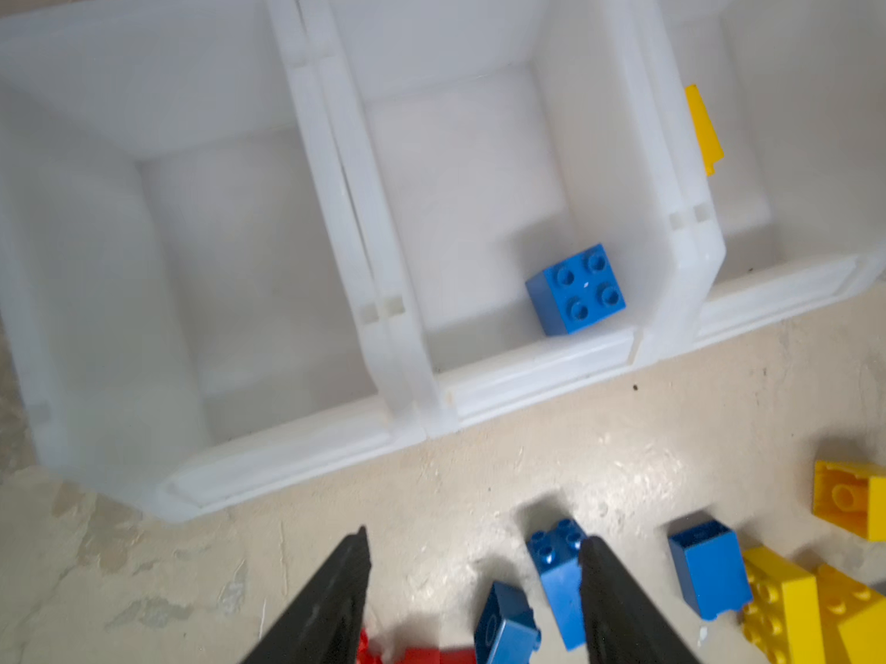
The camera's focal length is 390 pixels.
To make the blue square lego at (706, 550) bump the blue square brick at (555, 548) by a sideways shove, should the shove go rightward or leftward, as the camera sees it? leftward
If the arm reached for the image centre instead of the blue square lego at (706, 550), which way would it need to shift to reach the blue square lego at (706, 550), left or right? right
